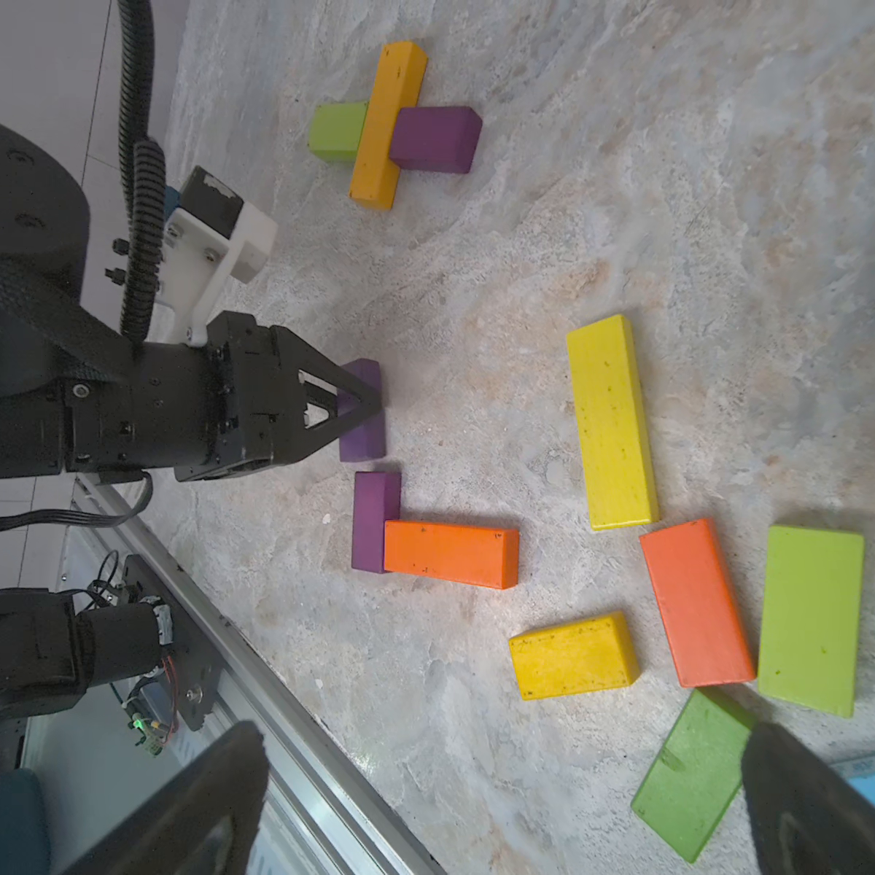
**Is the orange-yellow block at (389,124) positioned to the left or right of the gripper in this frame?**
left

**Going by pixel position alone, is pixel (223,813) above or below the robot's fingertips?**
below

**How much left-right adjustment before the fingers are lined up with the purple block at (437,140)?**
left by 0.043m

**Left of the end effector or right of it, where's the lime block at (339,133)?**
left

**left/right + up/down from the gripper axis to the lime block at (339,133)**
left by 0.121m / up by 0.128m

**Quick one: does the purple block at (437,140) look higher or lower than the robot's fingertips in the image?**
higher

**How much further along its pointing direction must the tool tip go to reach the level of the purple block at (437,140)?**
0.283m

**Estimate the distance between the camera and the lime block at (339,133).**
0.349m

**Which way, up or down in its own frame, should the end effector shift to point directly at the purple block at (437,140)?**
up

